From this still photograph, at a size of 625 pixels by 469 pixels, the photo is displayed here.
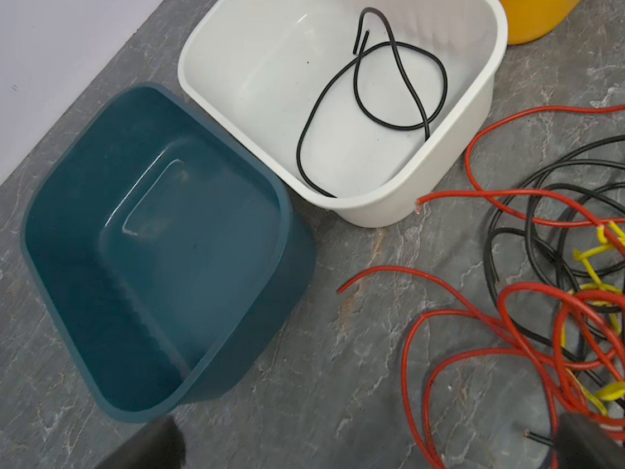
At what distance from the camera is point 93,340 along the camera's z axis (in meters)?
0.282

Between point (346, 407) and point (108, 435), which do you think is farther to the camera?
point (108, 435)

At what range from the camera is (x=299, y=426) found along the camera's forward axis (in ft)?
0.818

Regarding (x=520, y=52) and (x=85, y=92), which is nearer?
(x=520, y=52)

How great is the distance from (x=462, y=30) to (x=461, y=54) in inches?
0.80

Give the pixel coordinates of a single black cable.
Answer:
(357, 87)

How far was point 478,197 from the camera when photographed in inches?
9.51

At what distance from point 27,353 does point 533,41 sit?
19.98 inches

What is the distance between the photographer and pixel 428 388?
217 millimetres

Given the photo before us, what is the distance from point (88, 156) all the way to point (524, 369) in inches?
14.84

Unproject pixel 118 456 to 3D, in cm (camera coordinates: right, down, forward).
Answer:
(-3.8, 4.2, 8.3)

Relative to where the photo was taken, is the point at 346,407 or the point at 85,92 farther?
the point at 85,92

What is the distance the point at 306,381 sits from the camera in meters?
0.257

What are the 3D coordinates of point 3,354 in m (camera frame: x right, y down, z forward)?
(-0.293, 0.107, 0.407)

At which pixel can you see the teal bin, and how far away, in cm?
(270, 324), 25.4 cm

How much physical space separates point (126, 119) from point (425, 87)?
0.263 m

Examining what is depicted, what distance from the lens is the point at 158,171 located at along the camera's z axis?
1.274ft

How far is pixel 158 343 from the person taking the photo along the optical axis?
0.314 meters

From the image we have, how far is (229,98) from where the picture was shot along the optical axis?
359 millimetres
